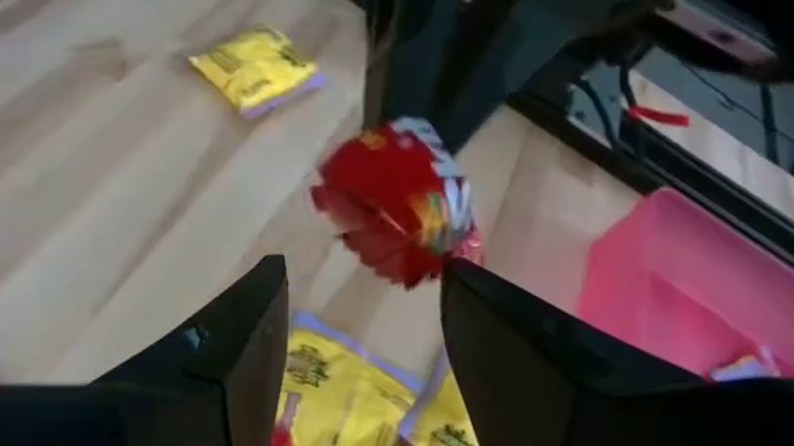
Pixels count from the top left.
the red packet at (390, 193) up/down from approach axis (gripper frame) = 2.0 centimeters up
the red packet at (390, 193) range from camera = 10.5 centimeters
